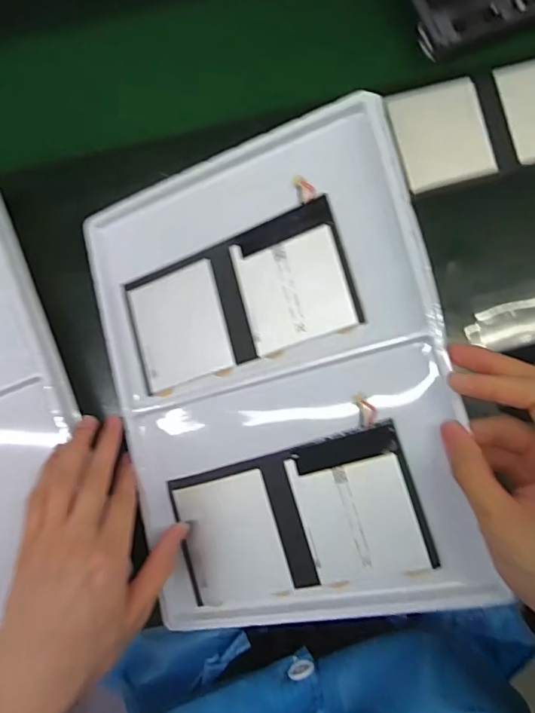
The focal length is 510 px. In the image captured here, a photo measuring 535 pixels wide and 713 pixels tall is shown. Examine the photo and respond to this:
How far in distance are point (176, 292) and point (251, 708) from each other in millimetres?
298

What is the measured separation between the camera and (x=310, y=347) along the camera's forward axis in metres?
0.34

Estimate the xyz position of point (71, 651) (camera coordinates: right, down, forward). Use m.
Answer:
(-0.115, 0.173, 0.297)

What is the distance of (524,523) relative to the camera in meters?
0.26

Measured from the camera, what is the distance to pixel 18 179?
1.362 ft

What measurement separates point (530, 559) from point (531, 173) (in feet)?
1.02

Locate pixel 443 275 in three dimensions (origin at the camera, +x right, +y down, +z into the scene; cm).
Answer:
(14.1, -6.5, 40.5)

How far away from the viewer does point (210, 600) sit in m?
0.36

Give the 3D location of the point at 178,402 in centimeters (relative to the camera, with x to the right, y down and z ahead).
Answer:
(-6.7, 3.5, 38.4)

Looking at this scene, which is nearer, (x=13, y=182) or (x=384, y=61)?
(x=13, y=182)

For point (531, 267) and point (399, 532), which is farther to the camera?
point (531, 267)

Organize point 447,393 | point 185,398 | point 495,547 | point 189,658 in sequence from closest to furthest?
point 495,547 < point 447,393 < point 185,398 < point 189,658

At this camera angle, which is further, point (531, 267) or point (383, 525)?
point (531, 267)

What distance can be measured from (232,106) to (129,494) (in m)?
0.38

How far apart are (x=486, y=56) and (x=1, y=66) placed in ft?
1.39

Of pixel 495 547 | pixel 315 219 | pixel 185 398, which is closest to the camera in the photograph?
pixel 495 547

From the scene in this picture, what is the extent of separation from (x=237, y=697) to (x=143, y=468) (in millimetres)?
175

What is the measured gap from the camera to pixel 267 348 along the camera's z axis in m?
0.35

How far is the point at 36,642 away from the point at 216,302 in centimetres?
24.0

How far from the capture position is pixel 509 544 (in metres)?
0.27

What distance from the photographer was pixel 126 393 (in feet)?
1.28

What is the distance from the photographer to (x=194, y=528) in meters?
0.37

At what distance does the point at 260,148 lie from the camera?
35.7 centimetres
